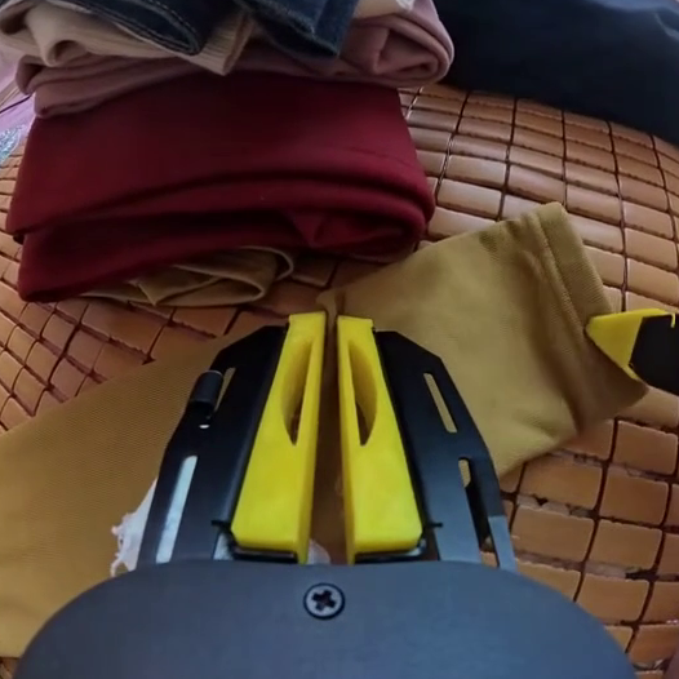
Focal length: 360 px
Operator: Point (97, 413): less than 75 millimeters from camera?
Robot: No
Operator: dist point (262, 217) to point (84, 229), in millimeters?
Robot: 96 millimeters
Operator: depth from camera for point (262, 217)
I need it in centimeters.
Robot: 15.2 centimeters
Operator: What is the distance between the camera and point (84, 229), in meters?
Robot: 0.151 meters
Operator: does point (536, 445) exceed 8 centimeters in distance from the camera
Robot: Yes
